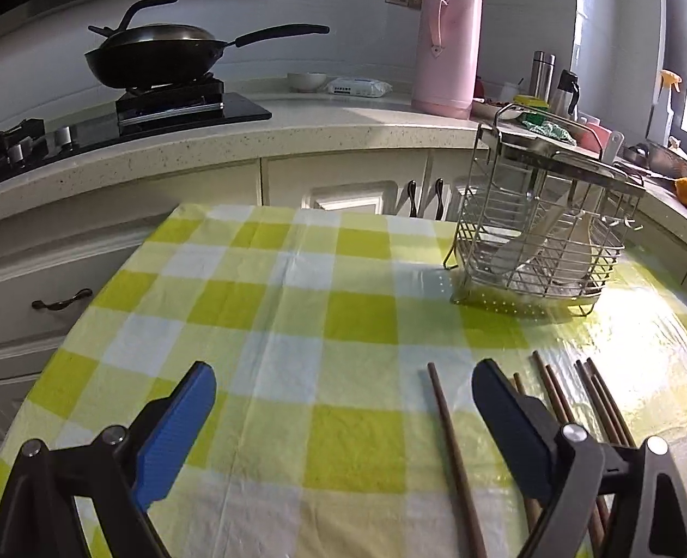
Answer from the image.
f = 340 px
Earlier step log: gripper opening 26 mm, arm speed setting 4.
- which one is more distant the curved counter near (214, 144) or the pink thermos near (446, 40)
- My answer is the pink thermos.
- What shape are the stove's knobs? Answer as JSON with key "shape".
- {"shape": "cylindrical"}
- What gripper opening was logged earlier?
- The logged gripper opening was 26 mm.
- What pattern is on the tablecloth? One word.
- Checked
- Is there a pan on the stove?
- Yes, there is.
